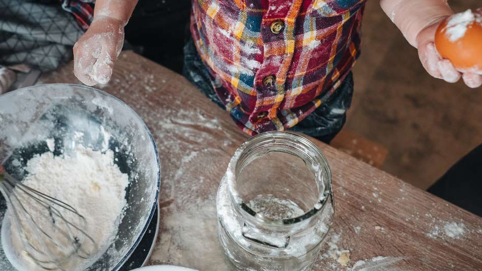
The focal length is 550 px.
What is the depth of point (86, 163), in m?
0.525
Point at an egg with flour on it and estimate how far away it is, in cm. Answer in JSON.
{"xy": [471, 42], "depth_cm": 40.9}
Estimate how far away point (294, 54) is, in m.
0.538
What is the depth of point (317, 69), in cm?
57.0
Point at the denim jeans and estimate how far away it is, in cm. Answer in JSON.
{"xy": [307, 125], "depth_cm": 67.9}
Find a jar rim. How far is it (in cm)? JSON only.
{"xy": [298, 146], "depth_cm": 46.1}
